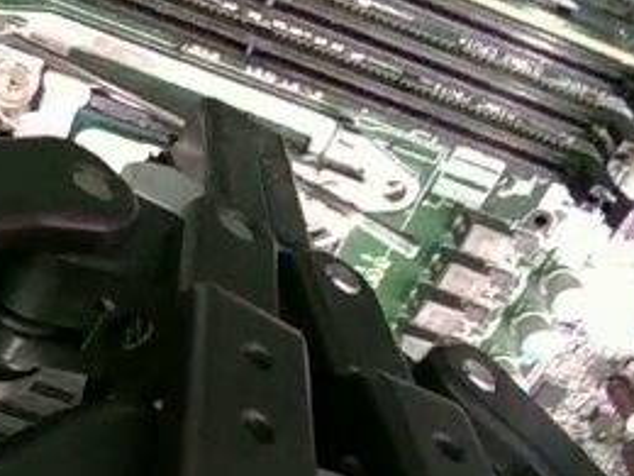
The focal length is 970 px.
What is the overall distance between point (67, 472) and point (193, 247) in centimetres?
3.9

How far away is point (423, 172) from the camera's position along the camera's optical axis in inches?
8.24

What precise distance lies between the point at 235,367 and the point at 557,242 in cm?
14.3

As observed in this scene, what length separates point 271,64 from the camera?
18.9 cm

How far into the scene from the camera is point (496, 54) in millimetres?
194

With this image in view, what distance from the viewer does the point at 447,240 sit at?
0.218 meters

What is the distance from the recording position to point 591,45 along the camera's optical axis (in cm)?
17.6

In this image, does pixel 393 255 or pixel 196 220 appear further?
pixel 393 255

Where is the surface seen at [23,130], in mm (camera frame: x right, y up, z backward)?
(-60, 22, -191)

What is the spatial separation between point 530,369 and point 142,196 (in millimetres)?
139

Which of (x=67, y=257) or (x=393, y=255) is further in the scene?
(x=393, y=255)

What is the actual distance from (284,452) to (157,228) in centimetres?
4.5

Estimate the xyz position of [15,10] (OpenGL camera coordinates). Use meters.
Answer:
(-0.059, 0.045, -0.184)

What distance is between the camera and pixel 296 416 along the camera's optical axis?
0.090 m

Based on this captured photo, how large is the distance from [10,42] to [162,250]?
0.291 feet

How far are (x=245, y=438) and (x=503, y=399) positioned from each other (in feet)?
0.176

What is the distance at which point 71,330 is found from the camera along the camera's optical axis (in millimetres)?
110

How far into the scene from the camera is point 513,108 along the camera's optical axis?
0.198m

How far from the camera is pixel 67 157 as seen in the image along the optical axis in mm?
114

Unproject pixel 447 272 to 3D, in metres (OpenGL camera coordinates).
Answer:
(0.027, -0.007, -0.215)
